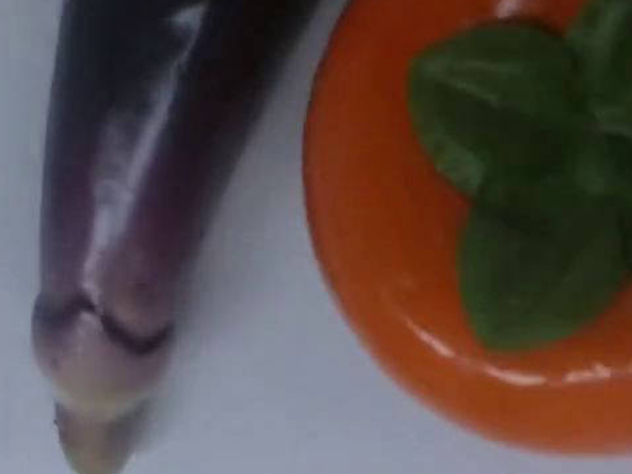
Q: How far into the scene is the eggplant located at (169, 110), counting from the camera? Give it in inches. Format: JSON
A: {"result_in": 7.7}
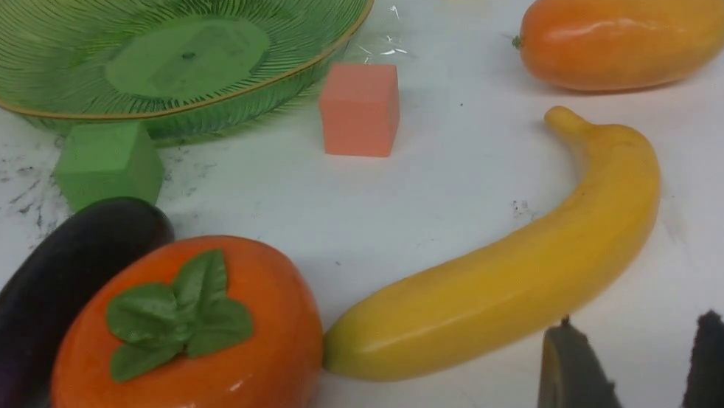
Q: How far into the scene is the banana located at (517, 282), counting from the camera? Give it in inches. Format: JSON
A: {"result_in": 9.8}
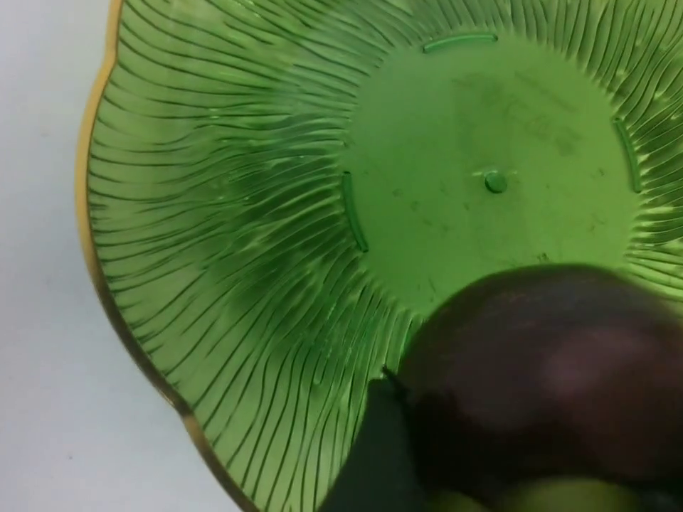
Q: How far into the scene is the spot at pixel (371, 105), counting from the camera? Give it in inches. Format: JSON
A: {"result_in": 9.1}
